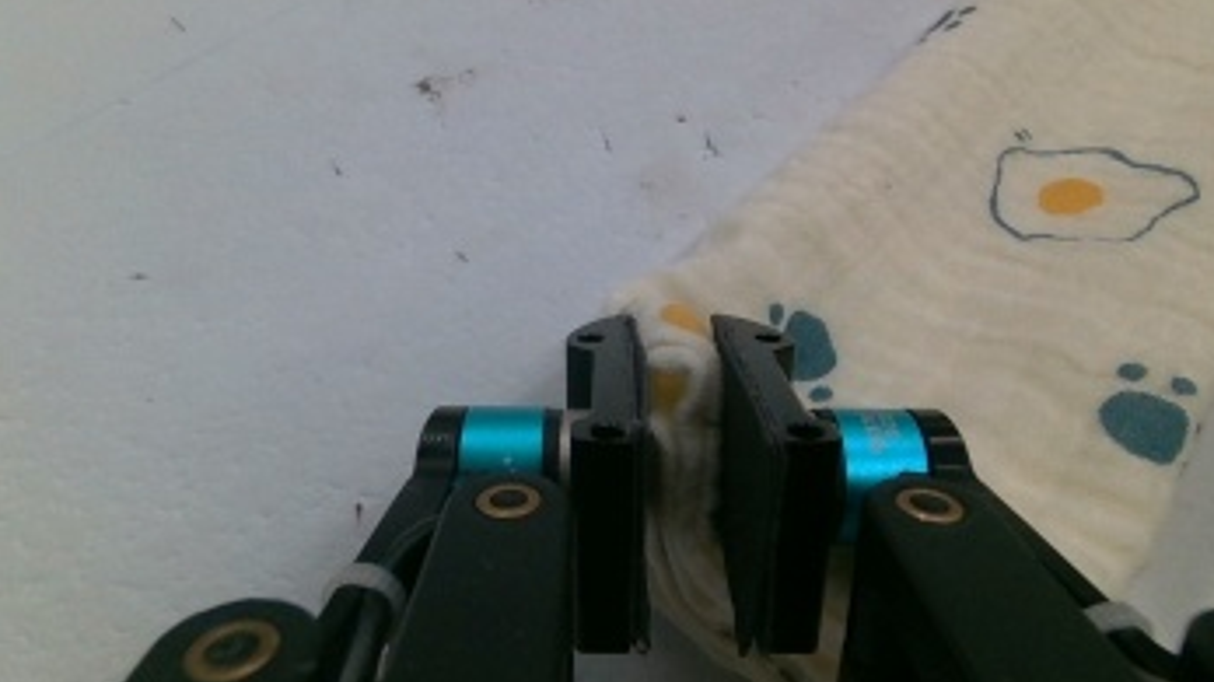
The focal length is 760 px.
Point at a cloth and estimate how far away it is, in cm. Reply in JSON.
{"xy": [991, 278], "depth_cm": 11.8}
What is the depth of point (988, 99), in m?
0.150
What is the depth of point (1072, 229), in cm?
12.9
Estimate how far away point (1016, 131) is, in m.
0.147
